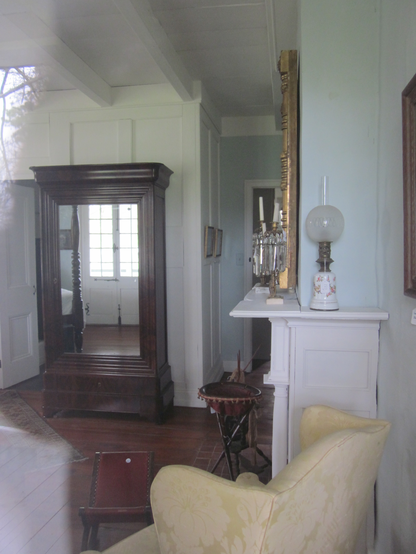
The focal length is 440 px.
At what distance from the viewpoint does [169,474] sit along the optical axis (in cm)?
102

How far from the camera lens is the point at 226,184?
4.98 m

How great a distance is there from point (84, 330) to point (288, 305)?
2.22 metres

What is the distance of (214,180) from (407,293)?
350cm

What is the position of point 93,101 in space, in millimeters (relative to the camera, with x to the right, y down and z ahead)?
(-996, -1534, 3797)

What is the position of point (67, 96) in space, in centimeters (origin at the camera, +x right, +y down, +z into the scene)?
(-126, -162, 390)

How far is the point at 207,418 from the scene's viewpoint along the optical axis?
144 inches

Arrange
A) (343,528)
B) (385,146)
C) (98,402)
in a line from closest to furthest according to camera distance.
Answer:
(343,528) → (385,146) → (98,402)

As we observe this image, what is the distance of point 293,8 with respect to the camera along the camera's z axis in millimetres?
2496

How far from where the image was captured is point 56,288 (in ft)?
12.0

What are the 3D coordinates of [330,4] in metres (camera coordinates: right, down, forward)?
(0.53, -1.19, 1.89)

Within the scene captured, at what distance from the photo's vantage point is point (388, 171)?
1723 millimetres

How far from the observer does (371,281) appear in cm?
191

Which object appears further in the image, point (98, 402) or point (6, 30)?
point (98, 402)

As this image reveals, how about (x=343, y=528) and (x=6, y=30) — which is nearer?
(x=343, y=528)

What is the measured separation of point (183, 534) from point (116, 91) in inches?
147

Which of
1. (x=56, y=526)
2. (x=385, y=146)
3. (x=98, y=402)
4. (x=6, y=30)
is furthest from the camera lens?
(x=98, y=402)

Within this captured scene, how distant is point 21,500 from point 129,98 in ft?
10.5

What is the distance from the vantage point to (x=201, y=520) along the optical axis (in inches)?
38.2

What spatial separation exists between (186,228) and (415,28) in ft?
8.84

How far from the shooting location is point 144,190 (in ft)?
11.3

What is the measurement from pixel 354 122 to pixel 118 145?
252 centimetres

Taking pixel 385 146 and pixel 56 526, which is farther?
pixel 56 526
